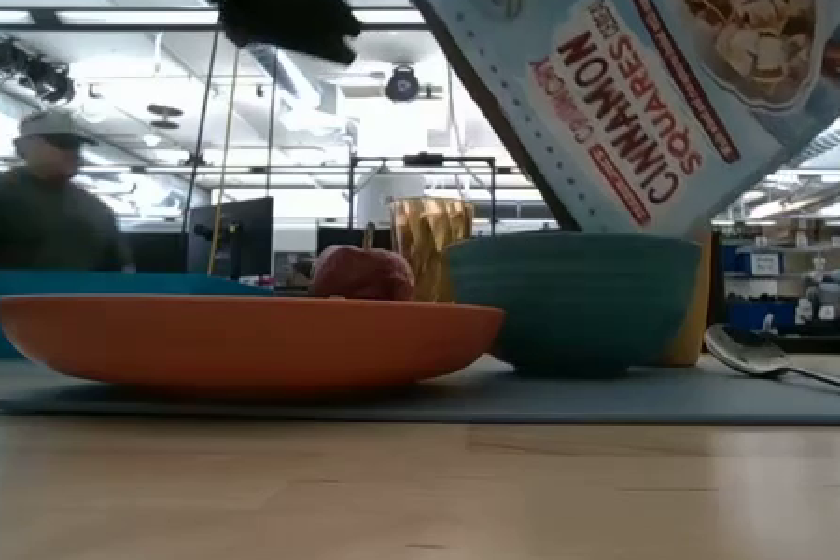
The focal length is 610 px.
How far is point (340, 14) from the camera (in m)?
0.35
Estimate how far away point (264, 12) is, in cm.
40.2
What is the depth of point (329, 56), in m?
0.41
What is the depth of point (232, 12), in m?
0.42
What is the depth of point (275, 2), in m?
0.34
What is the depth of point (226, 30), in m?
0.43
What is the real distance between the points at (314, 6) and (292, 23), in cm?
6.5
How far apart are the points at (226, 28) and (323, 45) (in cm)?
7.6
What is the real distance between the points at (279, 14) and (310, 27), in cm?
2.2
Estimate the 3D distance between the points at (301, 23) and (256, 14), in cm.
2.9
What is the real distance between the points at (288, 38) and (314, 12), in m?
0.06
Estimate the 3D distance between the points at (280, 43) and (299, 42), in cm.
1.4
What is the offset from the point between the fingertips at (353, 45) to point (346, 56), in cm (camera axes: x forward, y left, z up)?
2.2, 0.9, 0.0
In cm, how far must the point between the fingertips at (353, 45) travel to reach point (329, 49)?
2.8
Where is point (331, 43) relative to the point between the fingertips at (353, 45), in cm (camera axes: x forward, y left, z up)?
2.0, 1.9, 0.8
